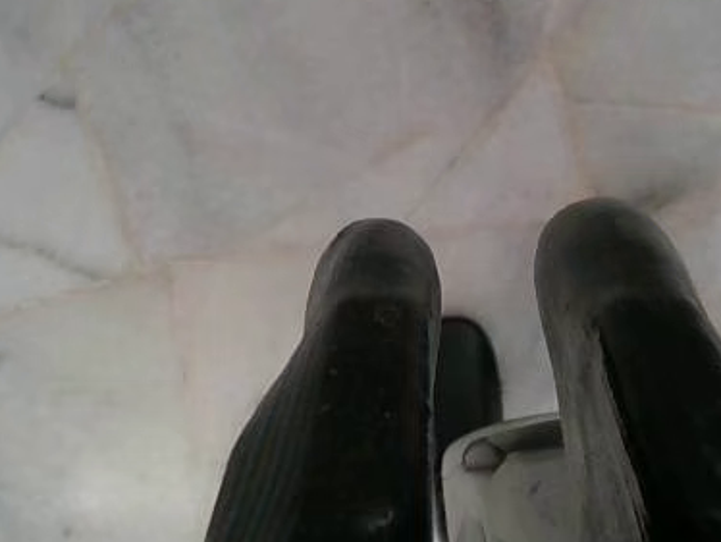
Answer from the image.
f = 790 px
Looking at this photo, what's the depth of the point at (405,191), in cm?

About 64.2 centimeters

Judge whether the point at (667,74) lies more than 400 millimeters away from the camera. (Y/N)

Y

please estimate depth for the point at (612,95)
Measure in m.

About 0.622 meters

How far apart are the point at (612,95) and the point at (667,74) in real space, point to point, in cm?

About 5.0 centimeters

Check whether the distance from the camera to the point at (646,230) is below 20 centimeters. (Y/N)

Y

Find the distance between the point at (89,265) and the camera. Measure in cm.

About 67.2 centimeters

